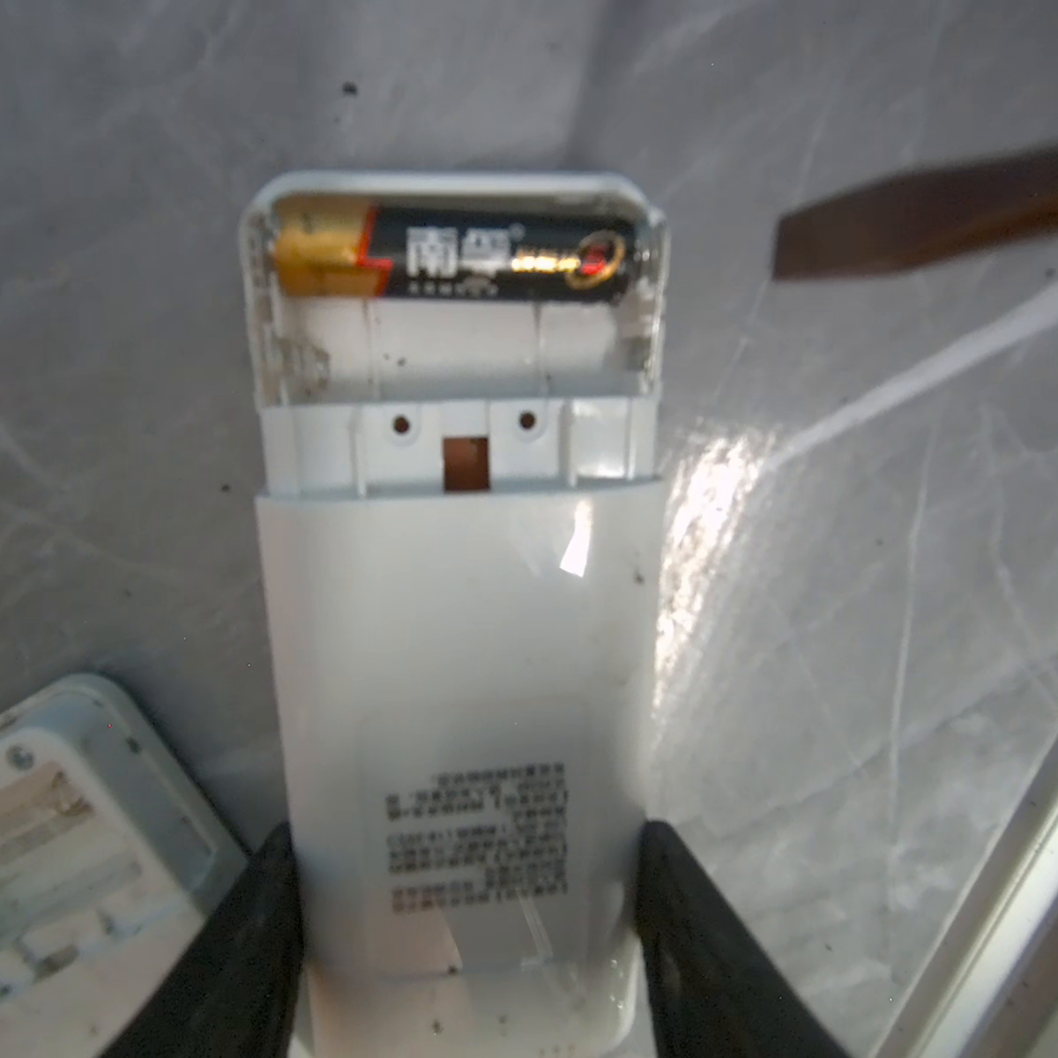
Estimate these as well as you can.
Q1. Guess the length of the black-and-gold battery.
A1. 1.7 in

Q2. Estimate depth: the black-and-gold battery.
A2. 2.7 in

